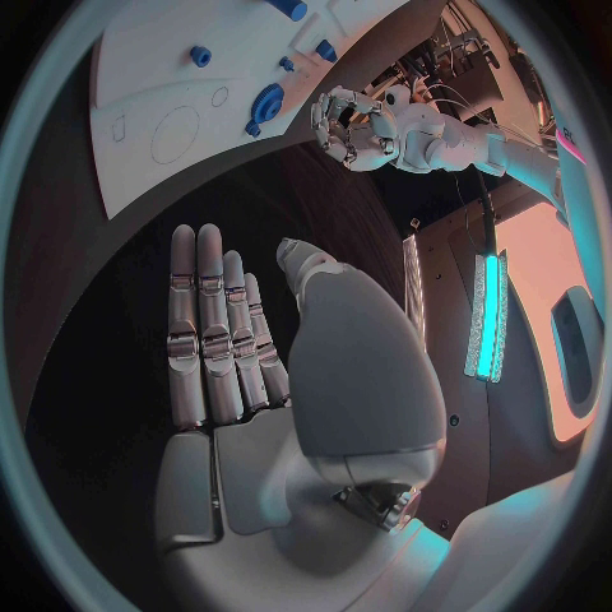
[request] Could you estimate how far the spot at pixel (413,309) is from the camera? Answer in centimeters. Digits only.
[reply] 204.7
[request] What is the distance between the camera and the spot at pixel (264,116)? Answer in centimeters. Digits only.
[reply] 20.5
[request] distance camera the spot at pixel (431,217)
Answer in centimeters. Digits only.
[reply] 240.5
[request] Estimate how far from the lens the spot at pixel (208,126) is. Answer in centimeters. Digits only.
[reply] 15.5
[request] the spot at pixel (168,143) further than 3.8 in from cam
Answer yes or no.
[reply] Yes
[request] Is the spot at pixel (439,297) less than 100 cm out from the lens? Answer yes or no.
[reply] No
